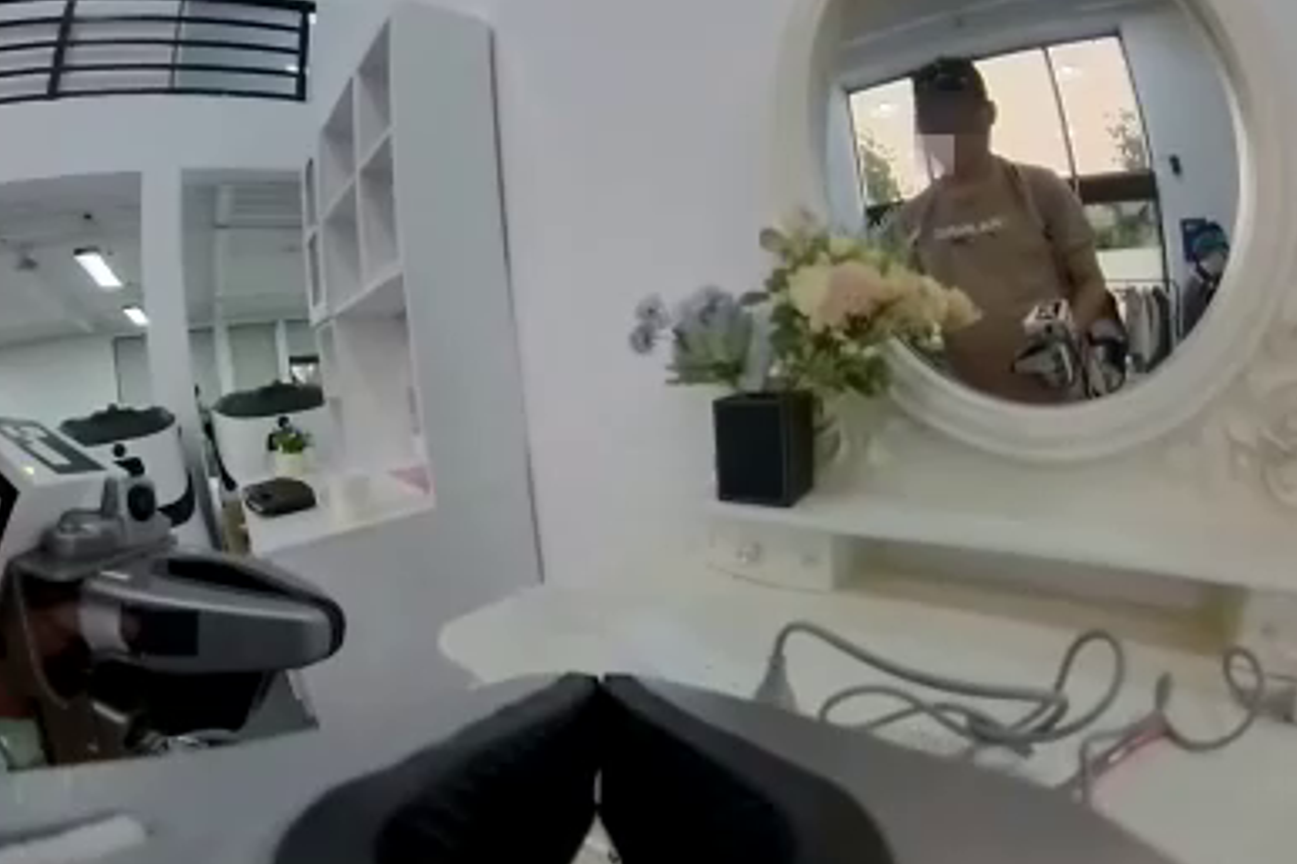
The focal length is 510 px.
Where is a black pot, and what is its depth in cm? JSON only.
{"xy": [764, 452], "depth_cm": 53.8}
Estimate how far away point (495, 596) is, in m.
1.20
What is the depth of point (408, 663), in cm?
106.7
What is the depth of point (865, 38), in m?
0.49
